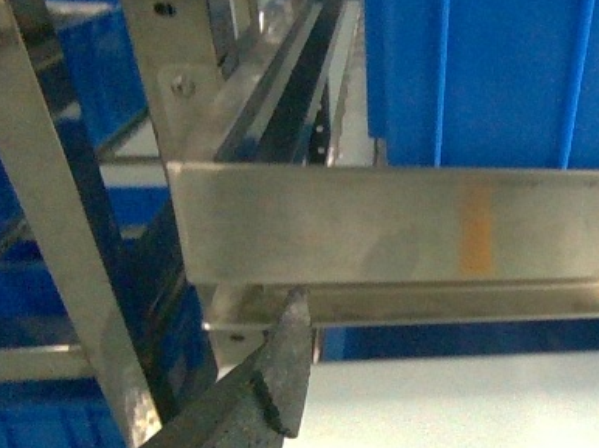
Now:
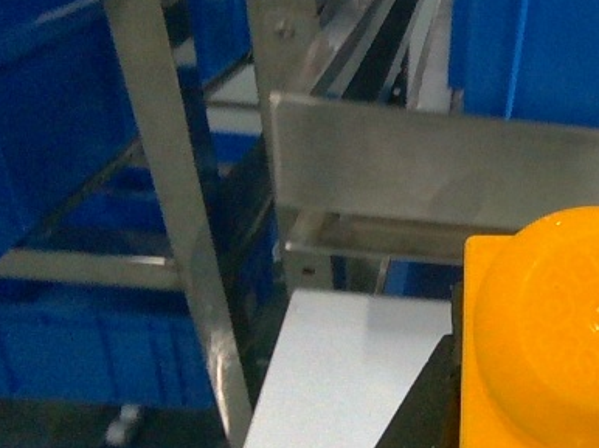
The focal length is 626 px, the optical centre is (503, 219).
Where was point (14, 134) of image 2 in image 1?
out of view
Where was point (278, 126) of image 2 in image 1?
[181, 198]
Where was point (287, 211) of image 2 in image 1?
[203, 287]
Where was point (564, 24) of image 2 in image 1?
[487, 62]
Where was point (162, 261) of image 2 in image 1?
[66, 348]
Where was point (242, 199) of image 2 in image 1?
[155, 267]
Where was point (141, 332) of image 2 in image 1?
[54, 420]
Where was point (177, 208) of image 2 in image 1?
[78, 288]
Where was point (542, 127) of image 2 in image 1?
[474, 172]
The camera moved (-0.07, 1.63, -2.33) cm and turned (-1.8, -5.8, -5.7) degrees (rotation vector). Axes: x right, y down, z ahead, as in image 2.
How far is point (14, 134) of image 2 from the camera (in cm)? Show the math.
In image 1: out of view, so can't triangulate
Depth by eye ≈ 50.6 cm
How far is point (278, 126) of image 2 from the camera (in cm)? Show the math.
In image 1: (181, 198)
Lens distortion: small
Corrected for the turn = (181, 198) rotated by (1.8, 5.8, 5.7) degrees = (261, 152)
Shift in y = 152 - 126 = 26 px
Pixels from centre = 152 - 219 = -67 px
Depth = (focal length × move down - pixels from centre × move ahead) / shift = (626 × 1.63 - (-67) × (-2.33)) / 26 = (1020.38 - 156.11) / 26 = 864.27 / 26 = 33.2 cm
